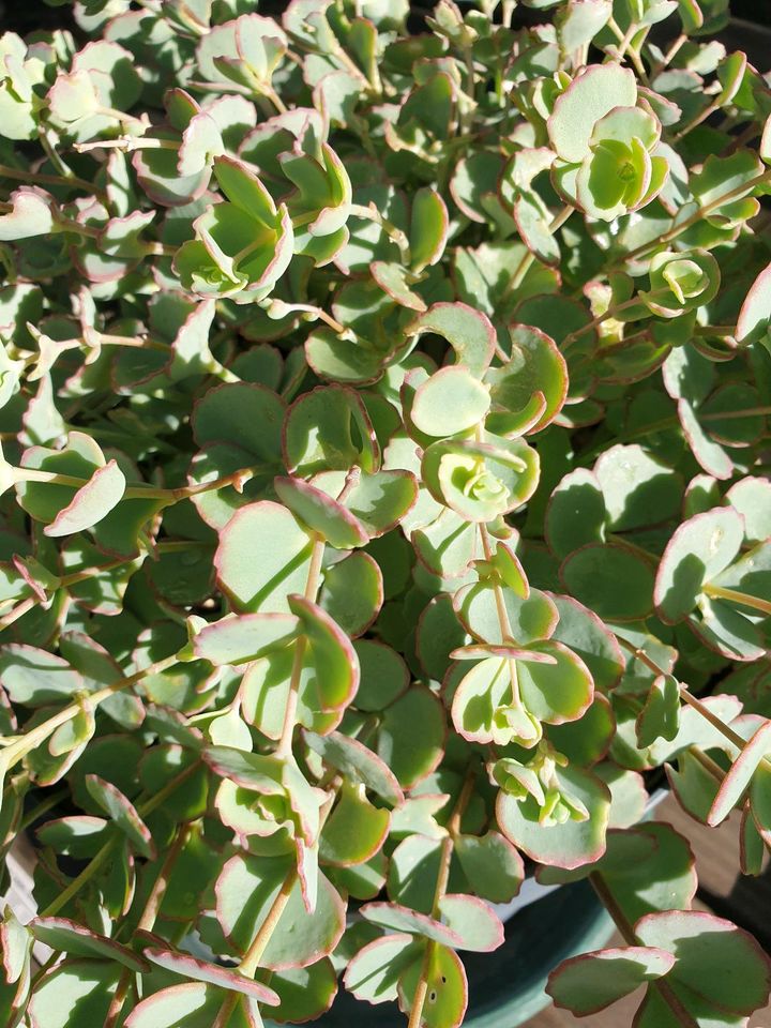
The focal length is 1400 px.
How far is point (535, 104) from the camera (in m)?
0.295
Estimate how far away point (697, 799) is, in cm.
28.1
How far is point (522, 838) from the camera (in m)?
0.269
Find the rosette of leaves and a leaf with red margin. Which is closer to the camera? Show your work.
Rosette of leaves: at (605, 144), depth ≈ 26.9 cm
Leaf with red margin: at (210, 973), depth ≈ 23.7 cm
Compare the depths: 23.7 < 26.9
Closer: leaf with red margin
